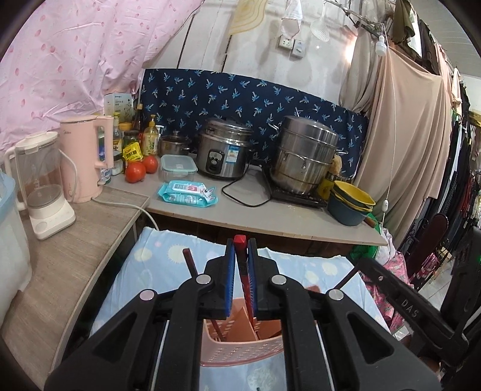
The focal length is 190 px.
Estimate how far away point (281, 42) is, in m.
0.824
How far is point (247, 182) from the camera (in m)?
0.906
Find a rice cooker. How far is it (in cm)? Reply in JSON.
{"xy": [224, 150], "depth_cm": 76.5}
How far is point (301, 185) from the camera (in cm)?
77.0
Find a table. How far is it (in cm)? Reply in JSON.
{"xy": [240, 210], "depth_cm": 64.6}
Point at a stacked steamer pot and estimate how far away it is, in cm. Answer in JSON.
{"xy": [305, 156], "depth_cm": 70.8}
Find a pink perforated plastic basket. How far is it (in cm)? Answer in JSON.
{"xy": [240, 346], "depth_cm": 15.8}
